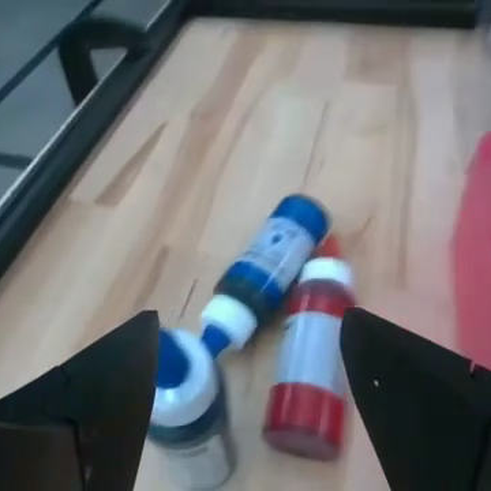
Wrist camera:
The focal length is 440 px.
> Is the small bottle at (254, 285) within 28 mm of the gripper's line of approach?
Nope.
> What's the approach-axis offset to the small bottle at (254, 285) from the fingertips? Report lengths in millimetres. Number only.
113
